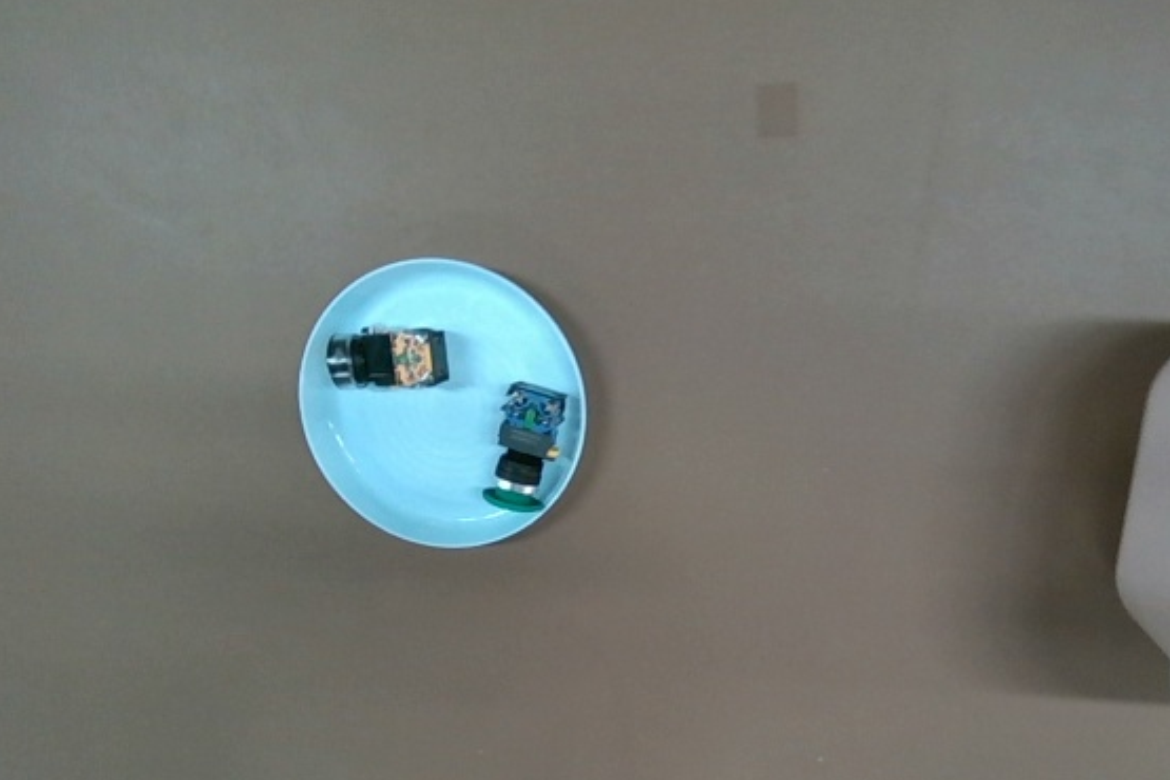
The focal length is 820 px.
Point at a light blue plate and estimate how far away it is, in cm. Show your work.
Position in the image: (407, 458)
Edges: (442, 260), (442, 547)
Apparent size = 547 − 260 = 287 px
True size ≈ 18.5 cm
Distance from the camera = focal length × true size / apparent size = 820 × 18.5 / 287 = 52.9 cm
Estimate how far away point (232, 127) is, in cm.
50.0
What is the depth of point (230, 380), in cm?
54.1
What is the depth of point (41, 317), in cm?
53.7
